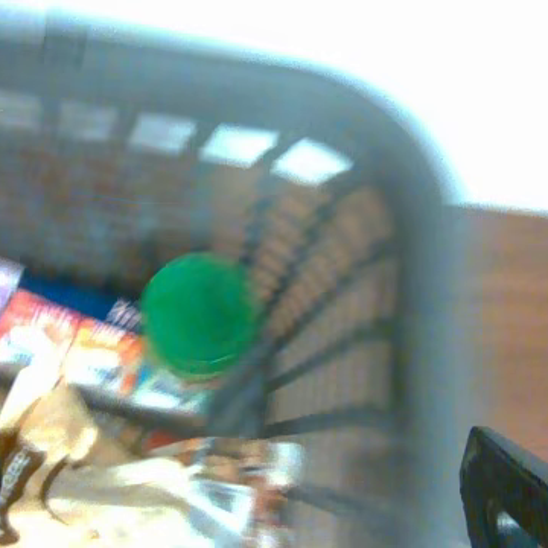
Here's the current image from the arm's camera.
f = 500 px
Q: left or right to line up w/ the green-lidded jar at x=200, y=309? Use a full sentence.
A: With respect to the fingers, the green-lidded jar at x=200, y=309 is located on the left.
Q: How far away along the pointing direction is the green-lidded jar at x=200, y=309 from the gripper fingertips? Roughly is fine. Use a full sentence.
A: The approach depth from the fingertips to the green-lidded jar at x=200, y=309 is about 8 in.
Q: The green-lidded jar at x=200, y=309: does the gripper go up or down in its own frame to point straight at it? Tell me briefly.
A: Go down.
